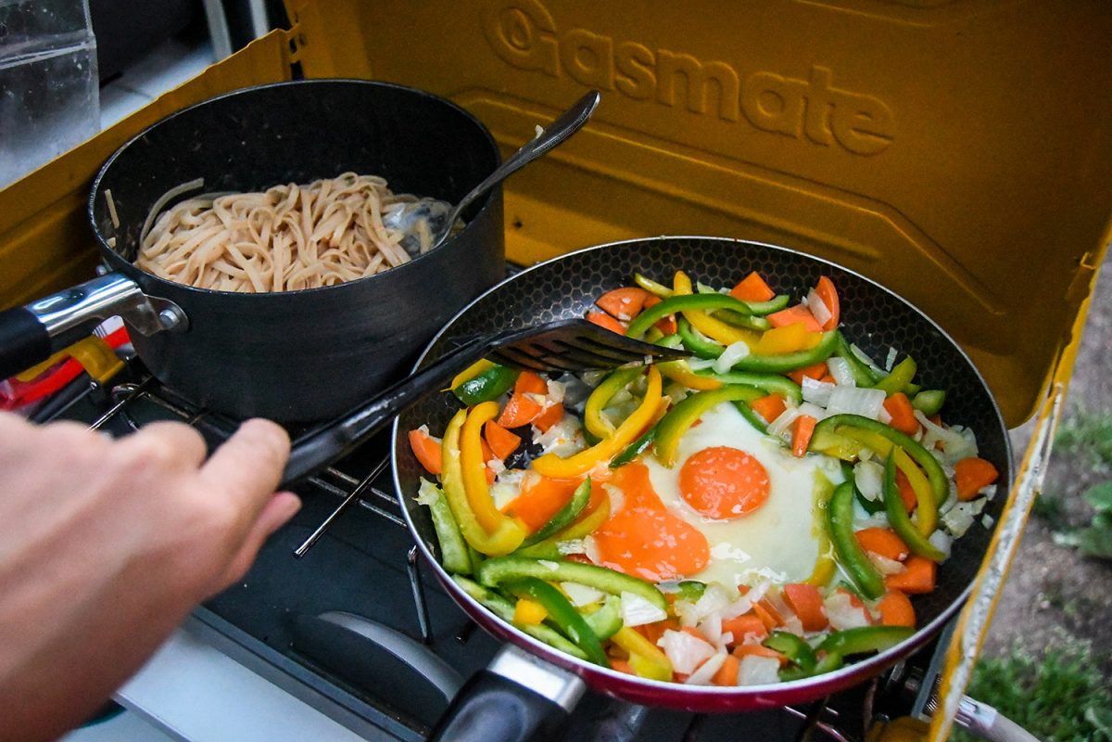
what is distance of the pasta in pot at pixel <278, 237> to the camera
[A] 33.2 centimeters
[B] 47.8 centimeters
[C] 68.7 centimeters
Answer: [C] 68.7 centimeters
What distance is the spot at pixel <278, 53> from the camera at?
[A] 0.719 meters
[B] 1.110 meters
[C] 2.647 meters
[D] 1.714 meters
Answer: [A] 0.719 meters
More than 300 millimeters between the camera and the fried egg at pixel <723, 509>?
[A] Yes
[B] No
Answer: [A] Yes
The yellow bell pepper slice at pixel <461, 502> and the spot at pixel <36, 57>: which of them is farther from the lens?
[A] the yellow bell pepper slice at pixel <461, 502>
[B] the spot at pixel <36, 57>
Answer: [B] the spot at pixel <36, 57>
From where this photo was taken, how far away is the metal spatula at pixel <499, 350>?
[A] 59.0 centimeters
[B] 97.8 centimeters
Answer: [A] 59.0 centimeters
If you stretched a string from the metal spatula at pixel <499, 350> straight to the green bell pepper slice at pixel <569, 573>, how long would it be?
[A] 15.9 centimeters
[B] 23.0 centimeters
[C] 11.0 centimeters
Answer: [C] 11.0 centimeters
